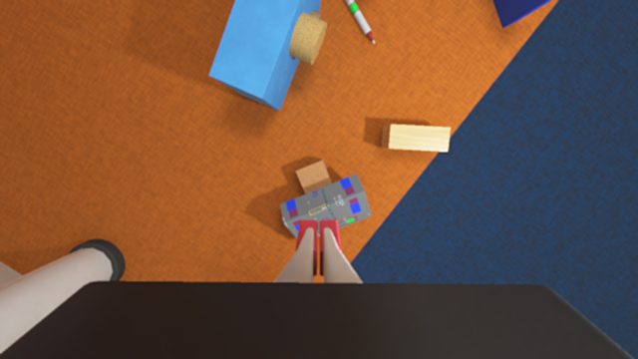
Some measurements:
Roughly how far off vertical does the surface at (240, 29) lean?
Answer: 90°
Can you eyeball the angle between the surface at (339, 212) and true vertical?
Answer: 47°
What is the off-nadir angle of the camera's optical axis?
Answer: 8°
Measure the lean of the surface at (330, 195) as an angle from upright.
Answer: 43°
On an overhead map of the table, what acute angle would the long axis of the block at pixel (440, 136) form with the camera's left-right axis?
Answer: 3°
